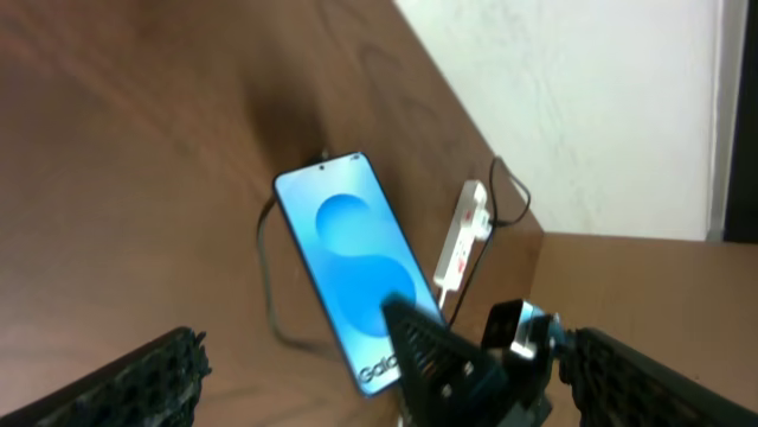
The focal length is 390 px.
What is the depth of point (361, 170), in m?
0.281
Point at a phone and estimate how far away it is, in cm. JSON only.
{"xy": [357, 254], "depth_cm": 26.1}
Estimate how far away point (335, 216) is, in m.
0.265
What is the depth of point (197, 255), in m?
0.363
